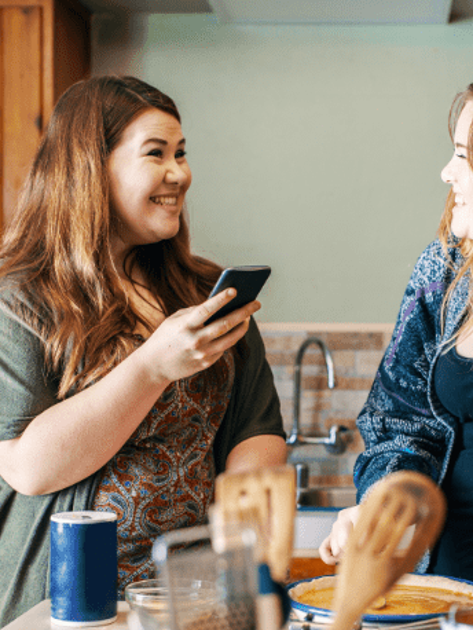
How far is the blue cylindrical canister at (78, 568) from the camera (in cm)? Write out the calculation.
Endpoints: (83, 510), (83, 625)
Physical size: about 12.7 cm
Size in pixels = 625 - 510 = 115 px
Focal length: about 870 px
Depth = focal length * physical size / size in pixels = 870 * 12.7 / 115 = 96.1 cm
